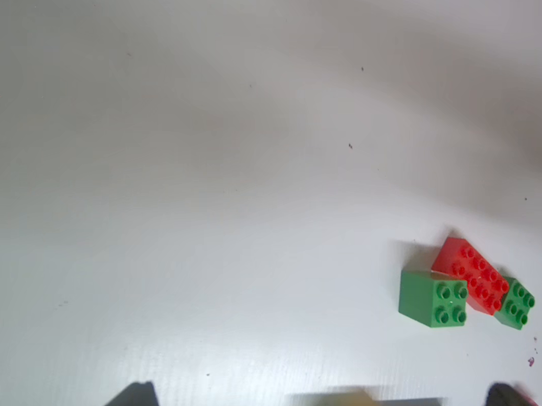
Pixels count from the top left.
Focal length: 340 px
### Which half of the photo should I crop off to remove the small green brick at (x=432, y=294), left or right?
Right.

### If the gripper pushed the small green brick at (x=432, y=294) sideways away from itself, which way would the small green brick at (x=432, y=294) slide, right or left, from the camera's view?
Right.

